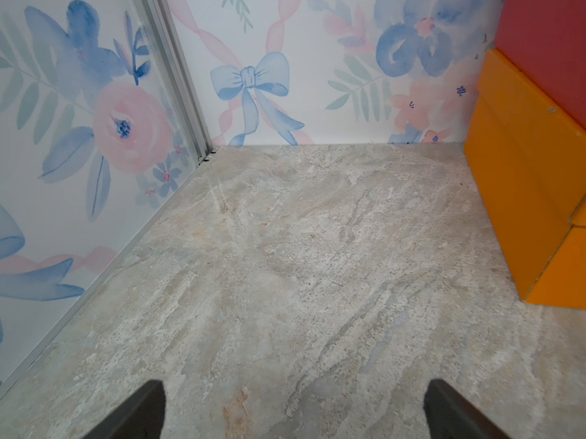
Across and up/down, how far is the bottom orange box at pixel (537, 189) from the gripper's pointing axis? 6.9 inches to the right; 0.9 inches up
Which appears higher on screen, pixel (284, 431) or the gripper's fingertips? the gripper's fingertips
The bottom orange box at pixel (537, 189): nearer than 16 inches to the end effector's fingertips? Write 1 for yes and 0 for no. 1
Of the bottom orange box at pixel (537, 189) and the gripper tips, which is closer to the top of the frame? the bottom orange box at pixel (537, 189)
